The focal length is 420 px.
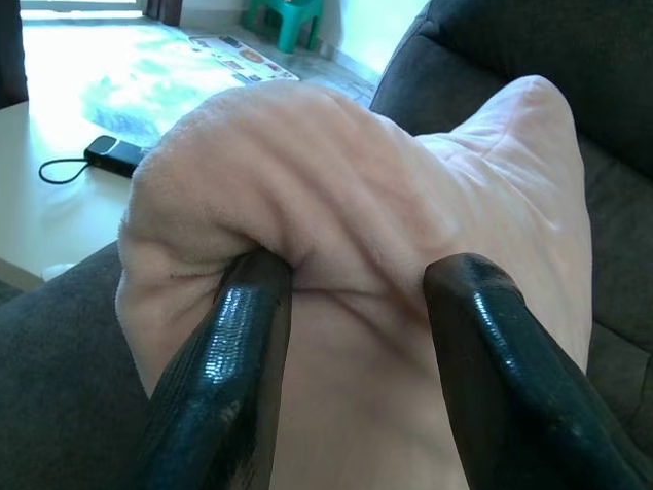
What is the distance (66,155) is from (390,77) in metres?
0.550

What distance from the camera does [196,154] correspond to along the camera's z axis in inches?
3.37

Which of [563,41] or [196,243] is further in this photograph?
[563,41]

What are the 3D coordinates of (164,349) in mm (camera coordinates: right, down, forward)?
(-39, 25, 100)

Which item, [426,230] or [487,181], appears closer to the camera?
[426,230]

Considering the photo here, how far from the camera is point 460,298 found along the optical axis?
0.260 ft

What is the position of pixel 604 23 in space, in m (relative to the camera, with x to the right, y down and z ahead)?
(0.325, -0.259, 0.481)

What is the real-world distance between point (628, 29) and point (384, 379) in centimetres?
57.0

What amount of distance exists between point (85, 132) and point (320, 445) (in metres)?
0.832

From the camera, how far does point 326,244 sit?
9.4cm

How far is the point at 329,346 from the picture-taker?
10.7 cm

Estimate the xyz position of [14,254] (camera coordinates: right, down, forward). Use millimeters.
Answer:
(-406, 13, 541)

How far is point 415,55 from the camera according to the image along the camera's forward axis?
585 mm

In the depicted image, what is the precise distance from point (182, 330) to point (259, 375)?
0.046 metres

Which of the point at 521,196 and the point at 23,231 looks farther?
the point at 23,231

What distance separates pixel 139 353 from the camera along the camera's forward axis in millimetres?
102

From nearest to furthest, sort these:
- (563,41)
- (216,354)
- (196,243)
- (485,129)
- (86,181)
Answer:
(216,354) < (196,243) < (485,129) < (563,41) < (86,181)

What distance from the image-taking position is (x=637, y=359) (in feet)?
1.866

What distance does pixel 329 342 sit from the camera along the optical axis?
0.107 m

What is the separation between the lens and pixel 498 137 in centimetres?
26.1

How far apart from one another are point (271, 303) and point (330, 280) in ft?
0.080

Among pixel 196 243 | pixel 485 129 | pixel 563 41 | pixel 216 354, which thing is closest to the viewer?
pixel 216 354

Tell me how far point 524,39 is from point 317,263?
558 millimetres
